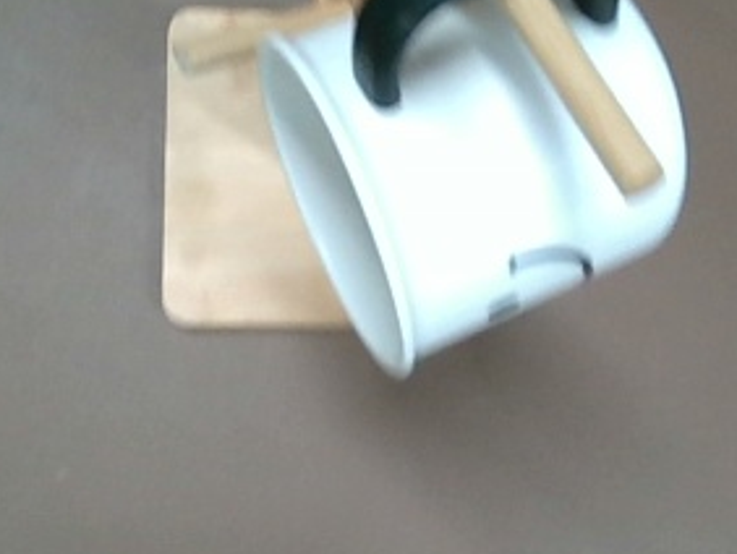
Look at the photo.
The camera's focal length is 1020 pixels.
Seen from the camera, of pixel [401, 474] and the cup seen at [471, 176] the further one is pixel [401, 474].
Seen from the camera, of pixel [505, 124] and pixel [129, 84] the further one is pixel [129, 84].
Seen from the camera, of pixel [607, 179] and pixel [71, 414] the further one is pixel [71, 414].
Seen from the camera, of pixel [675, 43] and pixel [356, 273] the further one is pixel [675, 43].
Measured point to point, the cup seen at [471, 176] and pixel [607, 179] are 0.036 m apart.
